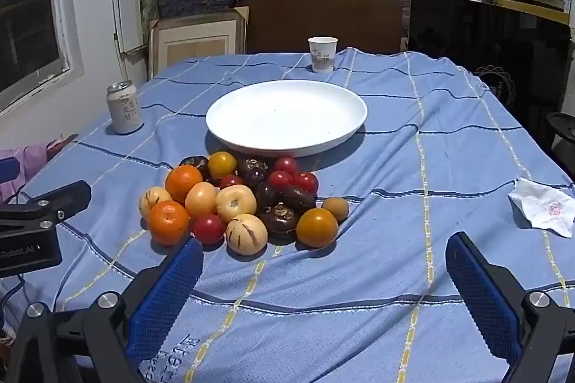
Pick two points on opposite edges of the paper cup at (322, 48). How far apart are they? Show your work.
Physical span ≈ 9.0 cm
Endpoints: (322, 36), (324, 72)
Span in pixels = √((324 - 322)² + (72 - 36)²) = 36 px
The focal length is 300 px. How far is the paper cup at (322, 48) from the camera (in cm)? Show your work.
Distance from the camera = focal length × physical span / span in pixels = 300 × 9.0 / 36 = 75.0 cm
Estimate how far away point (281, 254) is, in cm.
26.7
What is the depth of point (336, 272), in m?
0.254
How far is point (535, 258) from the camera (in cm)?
24.4
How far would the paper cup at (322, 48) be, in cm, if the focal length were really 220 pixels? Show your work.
Distance from the camera = focal length × physical span / span in pixels = 220 × 9.0 / 36 = 55.0 cm
